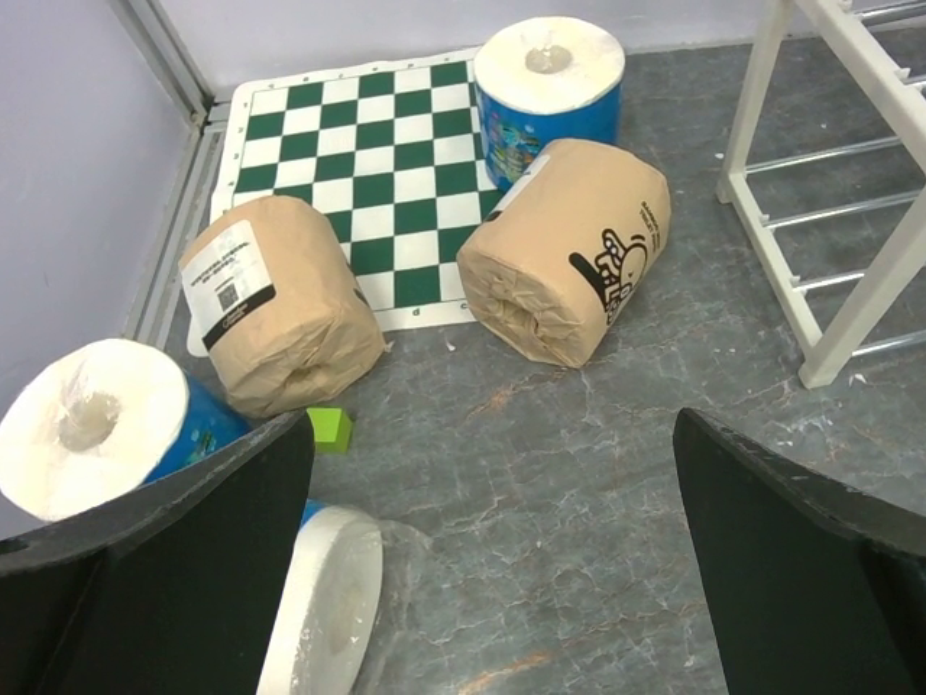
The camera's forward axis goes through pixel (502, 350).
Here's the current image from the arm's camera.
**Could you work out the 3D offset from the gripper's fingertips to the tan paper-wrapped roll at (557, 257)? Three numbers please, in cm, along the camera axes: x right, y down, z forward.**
(3.5, -7.4, 22.6)

